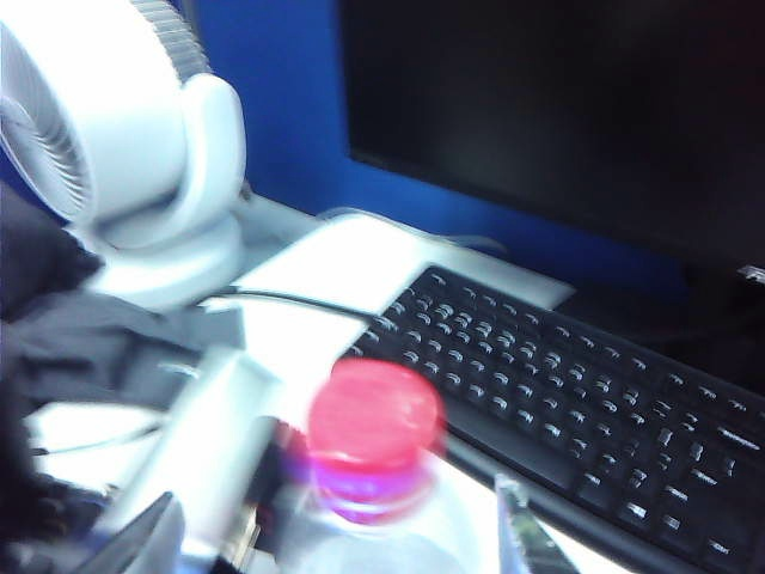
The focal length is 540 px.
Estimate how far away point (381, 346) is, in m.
0.425
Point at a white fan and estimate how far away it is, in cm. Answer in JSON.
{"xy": [123, 132], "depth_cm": 44.4}
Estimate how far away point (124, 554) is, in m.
0.080
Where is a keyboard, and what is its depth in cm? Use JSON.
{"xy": [634, 447], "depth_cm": 34.6}
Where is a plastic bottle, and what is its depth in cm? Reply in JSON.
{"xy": [373, 508], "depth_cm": 13.8}
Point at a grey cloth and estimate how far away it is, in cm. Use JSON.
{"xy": [86, 346], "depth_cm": 40.2}
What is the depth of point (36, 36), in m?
0.403
